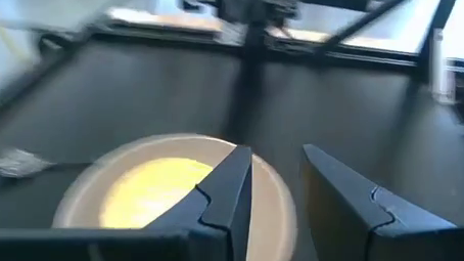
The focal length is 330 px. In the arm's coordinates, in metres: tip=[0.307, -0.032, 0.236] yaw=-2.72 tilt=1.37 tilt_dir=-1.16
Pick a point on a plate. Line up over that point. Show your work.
Plate: pixel (73, 209)
Spot straight below the gripper: below the picture
Gap right in the picture ~ -0.156 m
Gap up in the picture ~ 0.124 m
Picture right, in the arm's axes = (cos(yaw), sin(yaw)) = (cos(-2.72), sin(-2.72)) = (-0.912, -0.409)
Picture up, in the arm's axes = (-sin(yaw), cos(yaw)) = (0.409, -0.912)
Move = gap right * picture right + gap up * picture up = -0.156 * (-0.912, -0.409) + 0.124 * (0.409, -0.912) = (0.193, -0.049) m
New position = tip + move = (0.307, -0.032) + (0.193, -0.049) = (0.500, -0.081) m
Distance to move = sqrt(0.193**2 + (-0.049)**2) = 0.199 m
Already lined up (within 0.02 m)? 0.199 >= 0.02, so no
